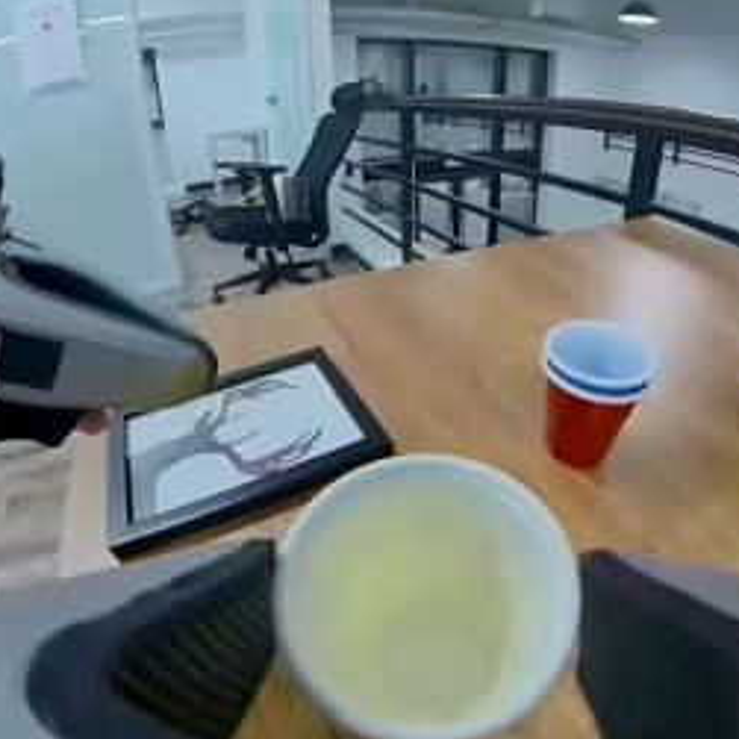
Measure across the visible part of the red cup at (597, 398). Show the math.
Real size ≈ 11.0 cm
Endpoints: (597, 319), (597, 469)
Size in pixels = 469 − 319 = 150 px
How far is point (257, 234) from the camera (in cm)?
209.4
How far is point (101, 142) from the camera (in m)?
2.04
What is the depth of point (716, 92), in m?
4.70
